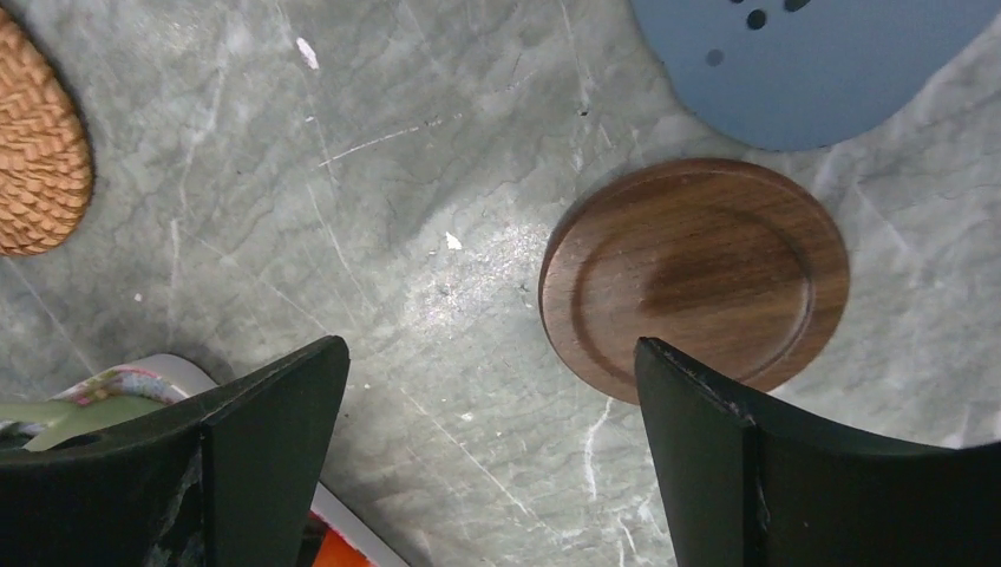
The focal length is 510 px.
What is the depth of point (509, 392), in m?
0.197
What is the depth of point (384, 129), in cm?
14.8
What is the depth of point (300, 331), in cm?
19.6
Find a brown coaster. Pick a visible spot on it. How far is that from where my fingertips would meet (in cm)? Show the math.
Where the fingertips would meet: pixel (490, 345), depth ≈ 14.9 cm
Brown coaster: pixel (697, 259), depth ≈ 14.9 cm
Ahead = object depth - fingertip depth = 14.9 - 14.9 = 0.0 cm
Right of the fingertips ≈ 6.0 cm
Down from the fingertips ≈ -2.5 cm
Total distance = sqrt(ahead^2 + right^2 + down^2) = sqrt(0.0^2 + 6.0^2 + (-2.5)^2) = 6.5 cm
